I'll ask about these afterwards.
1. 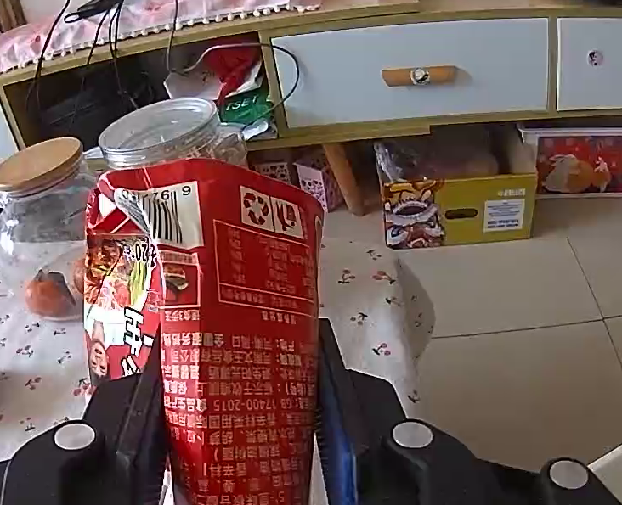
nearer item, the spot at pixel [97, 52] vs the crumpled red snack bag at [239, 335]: the crumpled red snack bag at [239, 335]
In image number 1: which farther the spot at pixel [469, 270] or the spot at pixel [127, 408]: the spot at pixel [469, 270]
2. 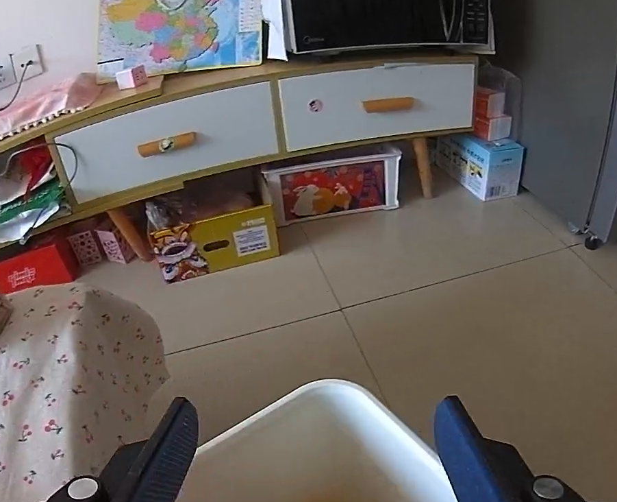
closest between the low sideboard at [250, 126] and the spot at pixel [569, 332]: the spot at pixel [569, 332]
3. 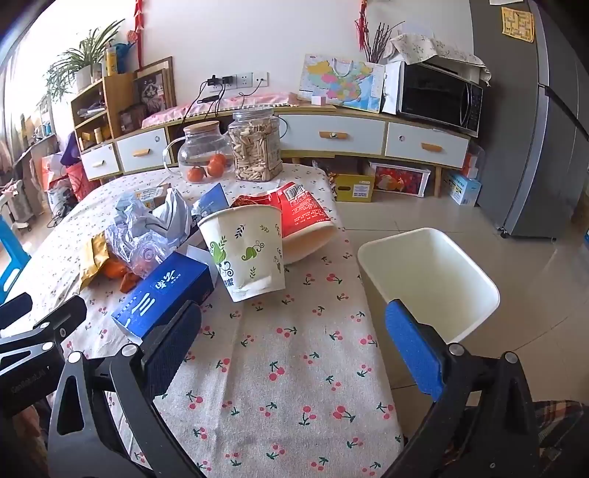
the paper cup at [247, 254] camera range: 19.5 centimeters
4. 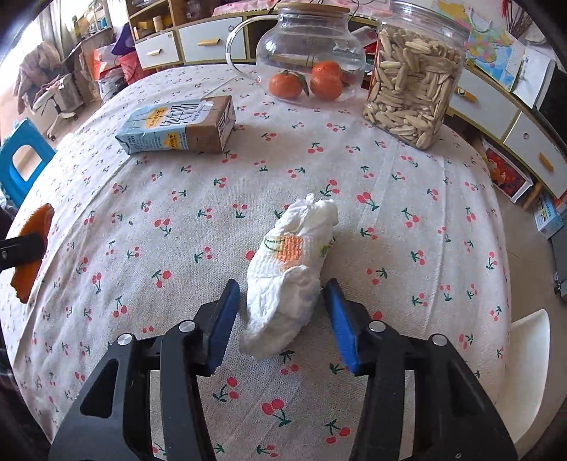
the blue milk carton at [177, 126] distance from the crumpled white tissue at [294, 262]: 15.3 centimeters
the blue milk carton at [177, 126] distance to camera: 15.8 centimeters
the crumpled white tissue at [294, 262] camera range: 10.6 centimeters
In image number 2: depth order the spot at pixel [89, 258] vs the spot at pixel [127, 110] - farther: the spot at pixel [89, 258]
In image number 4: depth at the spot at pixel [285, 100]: 22.6 centimeters
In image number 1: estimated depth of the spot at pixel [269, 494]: 9.0 centimeters
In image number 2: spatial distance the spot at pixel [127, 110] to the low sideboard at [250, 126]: 26.6 centimeters
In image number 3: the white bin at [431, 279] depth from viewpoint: 44.6 centimeters
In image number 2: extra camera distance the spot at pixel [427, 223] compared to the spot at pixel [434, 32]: 22.3 centimeters
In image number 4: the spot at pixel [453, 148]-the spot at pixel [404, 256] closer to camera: the spot at pixel [404, 256]
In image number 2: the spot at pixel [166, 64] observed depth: 91.6 centimeters
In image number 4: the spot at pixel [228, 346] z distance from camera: 10.8 centimeters
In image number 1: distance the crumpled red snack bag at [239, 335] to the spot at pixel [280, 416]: 1.7 centimeters
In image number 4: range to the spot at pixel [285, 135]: 19.4 centimeters
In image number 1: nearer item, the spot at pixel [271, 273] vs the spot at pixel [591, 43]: the spot at pixel [271, 273]
